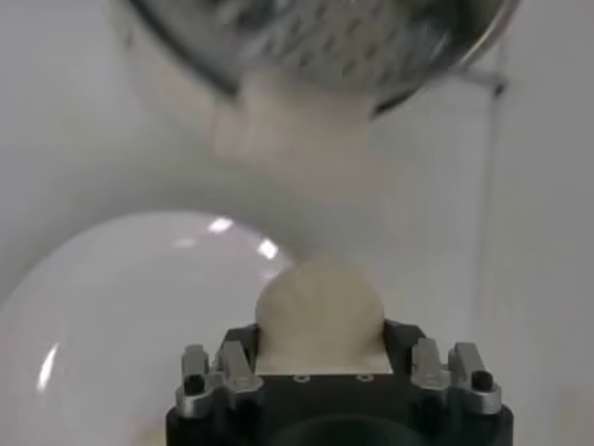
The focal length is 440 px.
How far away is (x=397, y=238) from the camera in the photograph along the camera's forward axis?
49.4 centimetres

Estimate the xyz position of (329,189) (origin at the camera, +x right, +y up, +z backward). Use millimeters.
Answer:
(35, 36, -468)

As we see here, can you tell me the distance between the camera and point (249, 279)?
0.425 metres

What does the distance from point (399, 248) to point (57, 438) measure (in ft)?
1.242

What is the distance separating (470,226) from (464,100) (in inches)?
6.02

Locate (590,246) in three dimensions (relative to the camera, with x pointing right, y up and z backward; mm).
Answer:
(382, -30, -558)

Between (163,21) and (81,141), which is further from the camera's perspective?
(81,141)

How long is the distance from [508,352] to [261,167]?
1.173 ft

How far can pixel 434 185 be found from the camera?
0.512 metres

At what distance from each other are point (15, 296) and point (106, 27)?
248mm

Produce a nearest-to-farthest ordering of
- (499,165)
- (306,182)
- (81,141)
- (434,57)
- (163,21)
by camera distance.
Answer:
(163,21)
(434,57)
(81,141)
(306,182)
(499,165)

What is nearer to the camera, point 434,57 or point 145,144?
point 434,57

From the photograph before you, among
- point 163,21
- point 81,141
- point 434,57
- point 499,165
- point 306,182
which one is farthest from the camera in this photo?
point 499,165

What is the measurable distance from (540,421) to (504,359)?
87 mm

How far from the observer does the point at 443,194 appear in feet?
1.693

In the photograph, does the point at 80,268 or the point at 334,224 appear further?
the point at 334,224

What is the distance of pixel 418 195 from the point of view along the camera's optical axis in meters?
0.504

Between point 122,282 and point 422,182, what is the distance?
338 mm

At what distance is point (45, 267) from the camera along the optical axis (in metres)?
0.362

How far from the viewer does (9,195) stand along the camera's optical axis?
0.369 meters

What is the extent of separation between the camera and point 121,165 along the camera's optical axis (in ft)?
1.309

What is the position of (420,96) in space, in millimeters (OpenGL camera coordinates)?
(145, 147, -510)

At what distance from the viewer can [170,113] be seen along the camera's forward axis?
0.415 meters
